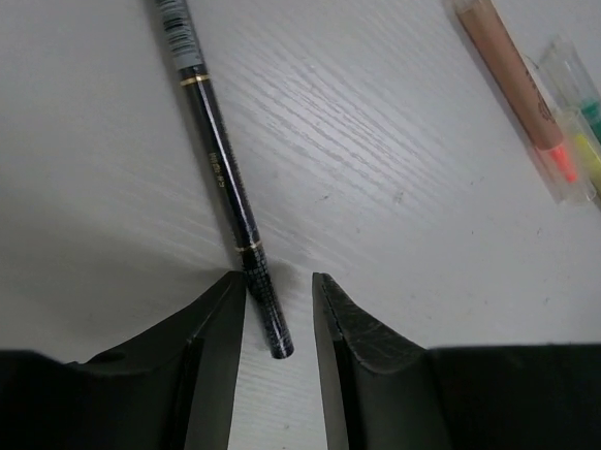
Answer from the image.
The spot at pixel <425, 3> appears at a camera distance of 15.7 centimetres.
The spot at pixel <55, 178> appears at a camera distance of 12.3 centimetres.
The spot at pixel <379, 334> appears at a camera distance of 8.6 centimetres.
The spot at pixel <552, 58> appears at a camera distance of 18.1 centimetres.
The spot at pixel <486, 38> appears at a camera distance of 16.2 centimetres.
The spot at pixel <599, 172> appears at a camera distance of 20.0 centimetres.
